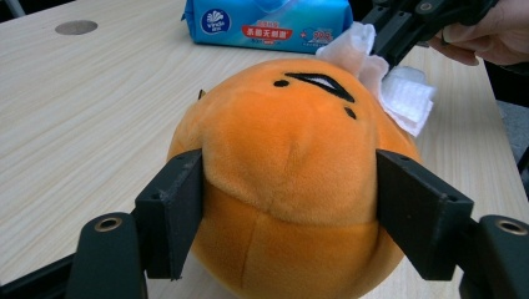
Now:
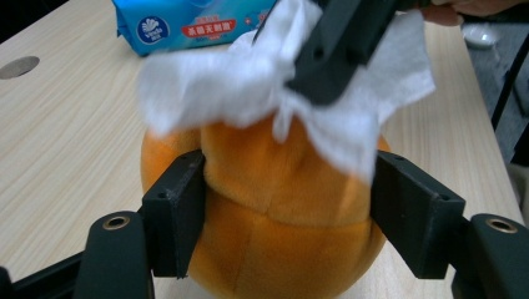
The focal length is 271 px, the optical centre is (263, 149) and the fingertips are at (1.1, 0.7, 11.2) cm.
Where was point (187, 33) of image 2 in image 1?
[246, 32]
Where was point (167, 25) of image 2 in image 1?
[230, 21]
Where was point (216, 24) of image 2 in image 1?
[274, 30]
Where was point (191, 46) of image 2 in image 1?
[244, 45]
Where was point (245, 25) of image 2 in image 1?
[299, 38]
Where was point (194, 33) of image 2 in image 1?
[251, 33]
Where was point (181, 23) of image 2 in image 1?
[243, 21]
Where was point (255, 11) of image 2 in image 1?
[312, 28]
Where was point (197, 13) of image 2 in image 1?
[261, 16]
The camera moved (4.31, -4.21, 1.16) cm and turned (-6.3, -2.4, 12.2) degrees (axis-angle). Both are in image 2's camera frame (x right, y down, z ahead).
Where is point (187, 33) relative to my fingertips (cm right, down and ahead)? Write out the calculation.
Same point in image 1: (246, 32)
Lens distortion: small
Without the rotation = (246, 32) rotated by (6.3, 2.4, -12.2) degrees = (228, 1)
Parallax in x = 228 - 187 = 41 px
Pixels from centre = 228 - 263 = -35 px
Depth = (focal length · move right - pixels from centre · move ahead) / parallax = (271 · 4.31 - (-35) · 1.16) / 41 = (1168.01 - (-40.6)) / 41 = 1208.61 / 41 = 29.5 cm
Right of the camera ≈ -8.3 cm
Down from the camera ≈ -12.8 cm
From the fingertips = (right, down, depth) - fingertips = (-8.3, -12.8, 29.5) - (1.1, 0.7, 11.2) = (-9.4, -13.5, 18.3) cm
Between the fingers? no
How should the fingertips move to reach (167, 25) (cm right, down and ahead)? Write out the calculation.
Same point in image 1: (230, 21)
Lens distortion: small
Without the rotation = (230, 21) rotated by (6.3, 2.4, -12.2) degrees = (209, -7)
Parallax in x = 209 - 167 = 42 px
Pixels from centre = 209 - 263 = -54 px
Depth = (focal length · move right - pixels from centre · move ahead) / parallax = (271 · 4.31 - (-54) · 1.16) / 42 = (1168.01 - (-62.64)) / 42 = 1230.65 / 42 = 29.3 cm
Right of the camera = (x - centre x) · depth / focal length = (167 - 263) · 29.3 / 271 = -10.4 cm
Down from the camera = (y - centre y) · depth / focal length = (25 - 149) · 29.3 / 271 = -13.4 cm
From the fingertips = (right, down, depth) - fingertips = (-10.4, -13.4, 29.3) - (1.1, 0.7, 11.2) = (-11.5, -14.1, 18.1) cm
Between the fingers? no
